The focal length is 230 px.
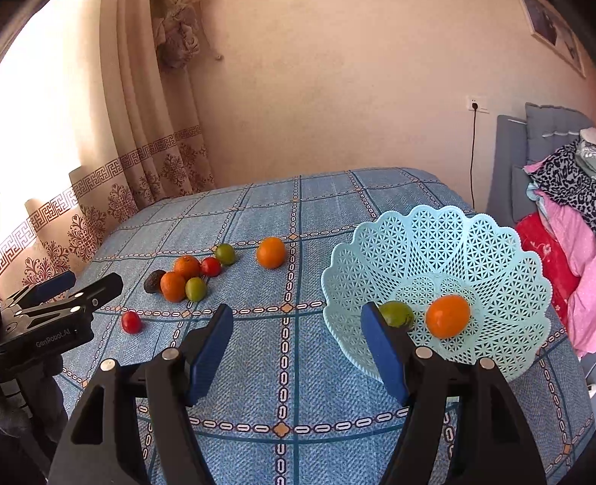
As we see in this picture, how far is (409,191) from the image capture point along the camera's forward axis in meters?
0.386

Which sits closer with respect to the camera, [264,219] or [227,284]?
[227,284]

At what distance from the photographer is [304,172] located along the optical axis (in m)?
1.195

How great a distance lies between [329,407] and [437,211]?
23.4cm

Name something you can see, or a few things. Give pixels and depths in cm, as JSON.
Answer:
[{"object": "green tomato", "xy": [397, 315], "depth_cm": 17.2}, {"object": "pale turquoise lattice plastic basket", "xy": [443, 238], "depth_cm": 23.5}]

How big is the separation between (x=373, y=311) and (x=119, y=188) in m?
0.749

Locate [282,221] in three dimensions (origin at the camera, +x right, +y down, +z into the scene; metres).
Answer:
(-0.025, -0.034, 0.384)

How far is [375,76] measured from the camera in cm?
88.2

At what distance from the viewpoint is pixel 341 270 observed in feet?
0.724

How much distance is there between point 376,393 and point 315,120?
3.755 feet

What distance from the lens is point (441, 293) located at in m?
0.203

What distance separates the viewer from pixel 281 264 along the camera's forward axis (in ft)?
0.994

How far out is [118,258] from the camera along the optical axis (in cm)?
36.9

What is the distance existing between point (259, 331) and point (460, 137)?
140.3 cm

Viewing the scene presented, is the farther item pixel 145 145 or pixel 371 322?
pixel 145 145

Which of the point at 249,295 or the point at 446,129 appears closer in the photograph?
the point at 249,295

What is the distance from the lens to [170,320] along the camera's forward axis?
0.803ft

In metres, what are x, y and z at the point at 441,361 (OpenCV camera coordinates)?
(0.053, 0.043, 0.065)
